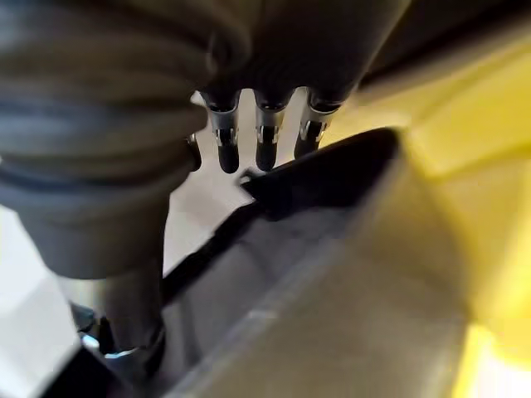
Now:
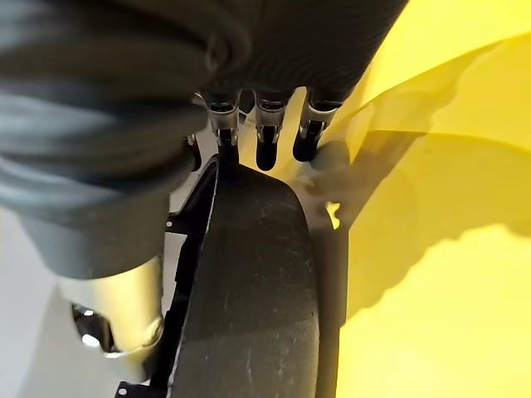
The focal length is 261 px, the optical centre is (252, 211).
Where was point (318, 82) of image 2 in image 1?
on the gripper
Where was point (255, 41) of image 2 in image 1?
on the gripper
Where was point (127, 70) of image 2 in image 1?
on the gripper
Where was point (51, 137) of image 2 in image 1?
on the gripper
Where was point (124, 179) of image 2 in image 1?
on the gripper
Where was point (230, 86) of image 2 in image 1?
on the gripper
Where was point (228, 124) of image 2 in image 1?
on the gripper
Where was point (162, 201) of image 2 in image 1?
on the gripper
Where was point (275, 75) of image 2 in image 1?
on the gripper
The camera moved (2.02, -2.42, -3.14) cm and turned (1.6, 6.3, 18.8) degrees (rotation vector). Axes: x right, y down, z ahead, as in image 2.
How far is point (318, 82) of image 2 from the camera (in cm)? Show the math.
Match in image 1: it moves with the camera, so can't triangulate
Depth by eye ~ 8.4 cm
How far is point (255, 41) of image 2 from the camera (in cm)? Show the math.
Match in image 1: it moves with the camera, so can't triangulate
Depth by eye ~ 6.3 cm
